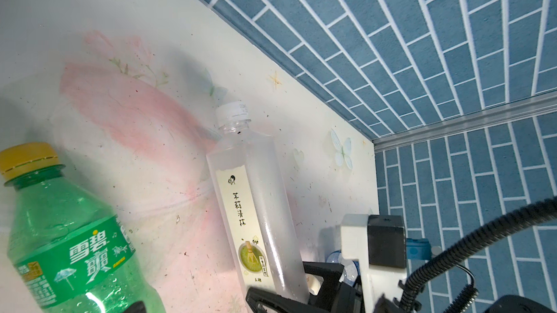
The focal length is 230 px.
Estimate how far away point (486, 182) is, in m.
0.576
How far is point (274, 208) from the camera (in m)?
0.217
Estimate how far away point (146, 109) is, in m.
0.250
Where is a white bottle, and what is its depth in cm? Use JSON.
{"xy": [243, 165], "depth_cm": 20.1}
